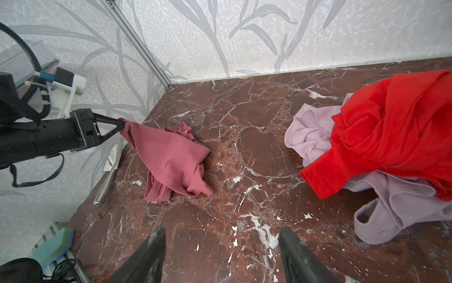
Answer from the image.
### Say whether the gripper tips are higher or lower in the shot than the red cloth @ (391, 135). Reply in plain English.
In the shot, the gripper tips appear lower than the red cloth @ (391, 135).

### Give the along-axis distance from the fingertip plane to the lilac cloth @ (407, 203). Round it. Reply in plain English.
Along the tool axis, the lilac cloth @ (407, 203) sits beyond the tool tip by 9 centimeters.

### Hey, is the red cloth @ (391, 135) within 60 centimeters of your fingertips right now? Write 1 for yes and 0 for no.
1

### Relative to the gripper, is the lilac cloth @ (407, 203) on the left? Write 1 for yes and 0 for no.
0

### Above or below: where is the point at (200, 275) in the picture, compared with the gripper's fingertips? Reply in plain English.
The point at (200, 275) appears below the gripper's fingertips in the picture.

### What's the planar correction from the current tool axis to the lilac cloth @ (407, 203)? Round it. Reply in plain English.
The alignment correction needed for the lilac cloth @ (407, 203) in the gripper's frame is 25 centimeters right and 8 centimeters down.

